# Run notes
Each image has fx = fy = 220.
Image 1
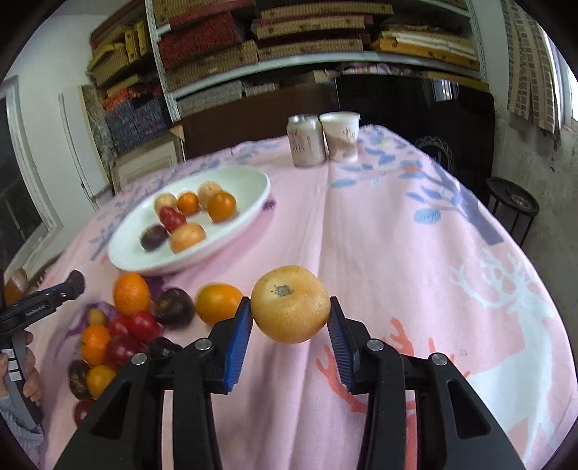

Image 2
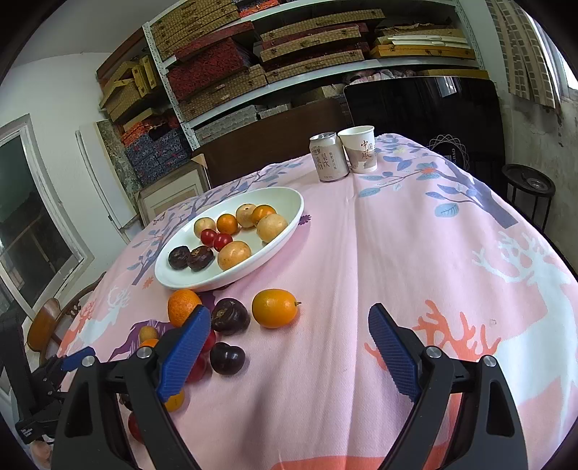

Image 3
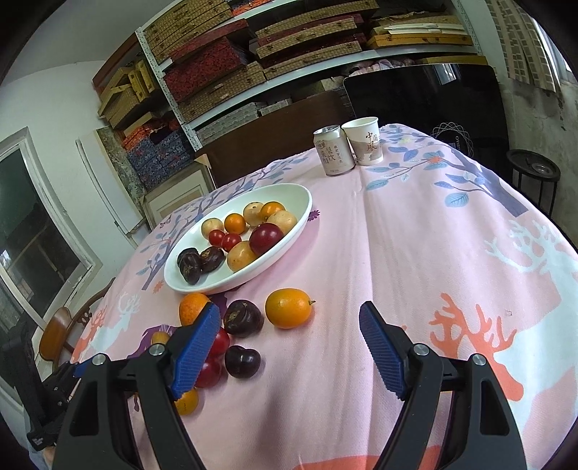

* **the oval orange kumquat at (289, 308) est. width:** 4.1 cm.
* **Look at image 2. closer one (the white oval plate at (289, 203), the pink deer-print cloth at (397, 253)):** The pink deer-print cloth.
